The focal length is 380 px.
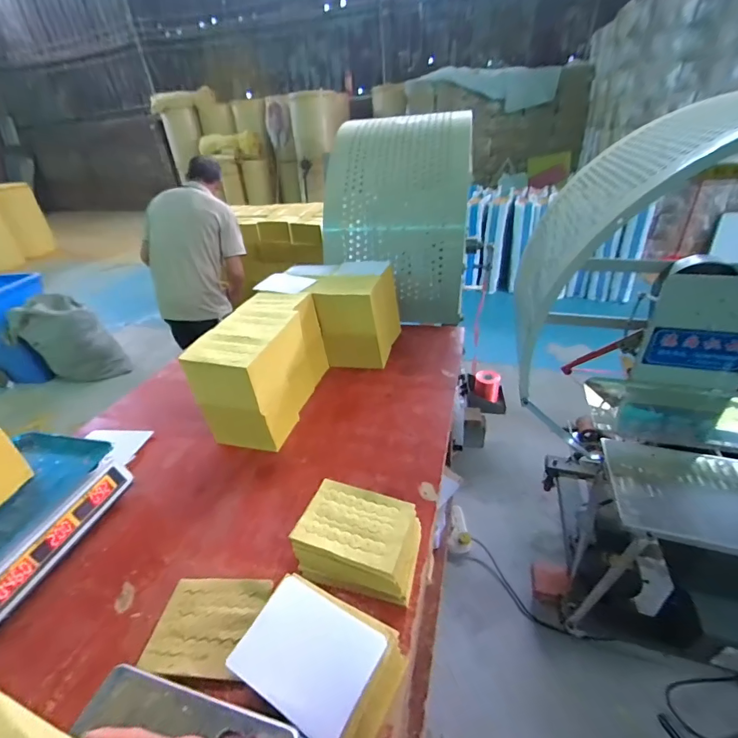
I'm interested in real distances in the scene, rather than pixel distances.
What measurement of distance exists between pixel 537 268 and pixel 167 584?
1.034 meters

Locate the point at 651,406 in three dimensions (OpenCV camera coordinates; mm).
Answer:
(1053, 140, 1416)

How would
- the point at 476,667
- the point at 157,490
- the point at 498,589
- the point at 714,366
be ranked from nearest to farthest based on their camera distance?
the point at 157,490 → the point at 714,366 → the point at 476,667 → the point at 498,589

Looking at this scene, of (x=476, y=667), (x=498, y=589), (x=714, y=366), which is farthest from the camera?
(x=498, y=589)

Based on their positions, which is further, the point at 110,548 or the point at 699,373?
the point at 699,373

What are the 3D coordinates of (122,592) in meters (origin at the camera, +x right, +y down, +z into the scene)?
(-0.384, 0.349, 0.594)

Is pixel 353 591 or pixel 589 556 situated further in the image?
pixel 589 556

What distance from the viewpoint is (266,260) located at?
2104mm

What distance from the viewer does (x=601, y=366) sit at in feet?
4.135

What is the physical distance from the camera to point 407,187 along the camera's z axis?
1139 millimetres

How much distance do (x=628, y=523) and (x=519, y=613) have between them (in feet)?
2.472

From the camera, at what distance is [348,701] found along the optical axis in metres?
0.401

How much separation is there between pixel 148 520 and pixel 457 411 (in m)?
1.403

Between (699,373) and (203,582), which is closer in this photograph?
(203,582)

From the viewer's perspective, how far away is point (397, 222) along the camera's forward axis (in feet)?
3.854

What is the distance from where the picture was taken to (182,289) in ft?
5.650

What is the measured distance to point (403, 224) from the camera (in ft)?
3.837

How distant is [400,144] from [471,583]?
1.519 m

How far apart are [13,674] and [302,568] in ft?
1.307

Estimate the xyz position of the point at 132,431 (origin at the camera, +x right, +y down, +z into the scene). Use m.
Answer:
(-0.557, 0.148, 0.896)

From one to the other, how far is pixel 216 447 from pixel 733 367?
136.9 cm

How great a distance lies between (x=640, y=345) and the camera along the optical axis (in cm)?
102.9

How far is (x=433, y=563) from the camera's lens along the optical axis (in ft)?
3.532
